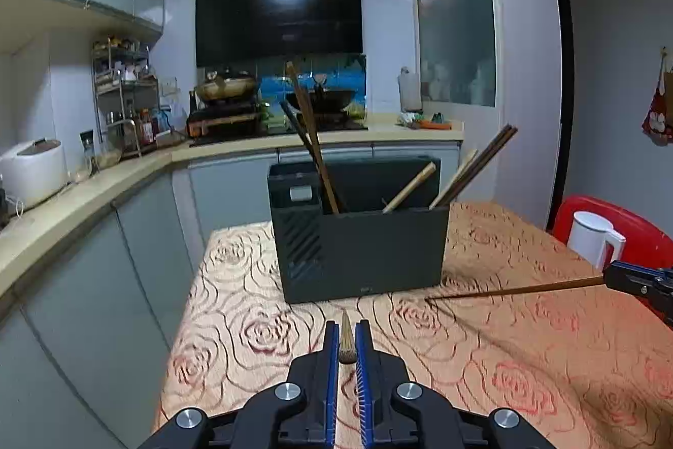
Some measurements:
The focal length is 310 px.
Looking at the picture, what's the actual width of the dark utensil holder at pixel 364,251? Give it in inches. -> That'd be about 8.1 in.
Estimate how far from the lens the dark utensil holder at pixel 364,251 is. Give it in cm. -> Around 37.0 cm.
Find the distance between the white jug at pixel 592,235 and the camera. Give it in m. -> About 0.651 m from the camera.
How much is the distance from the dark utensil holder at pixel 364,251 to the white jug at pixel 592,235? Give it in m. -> Estimated: 0.714 m.
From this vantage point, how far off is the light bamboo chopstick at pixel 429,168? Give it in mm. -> It's about 318 mm away.
